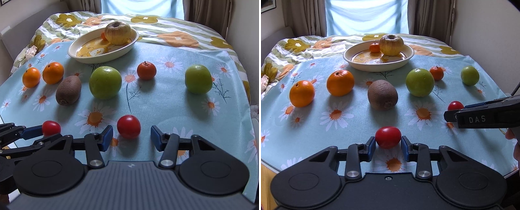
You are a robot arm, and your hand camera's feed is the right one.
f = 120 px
Guess how far the kiwi at column 382, row 95 is from the lens.
Answer: roughly 18.5 cm
How far from the camera would you say the red cherry tomato at column 388, row 137 is?
Answer: roughly 14.0 cm
How much further away from here is the yellow apple at column 391, row 44 than the surface at column 369, row 168?
Answer: roughly 14.8 cm
